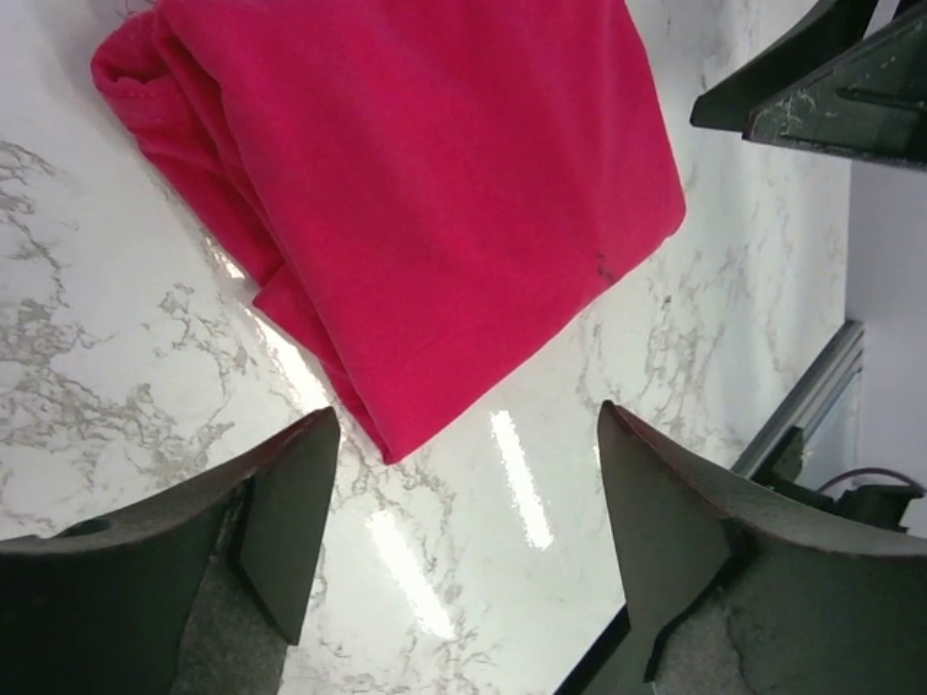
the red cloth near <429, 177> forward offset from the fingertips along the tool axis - 10.5 cm.
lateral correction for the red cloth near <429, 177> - Left.
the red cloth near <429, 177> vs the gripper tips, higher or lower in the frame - Higher.
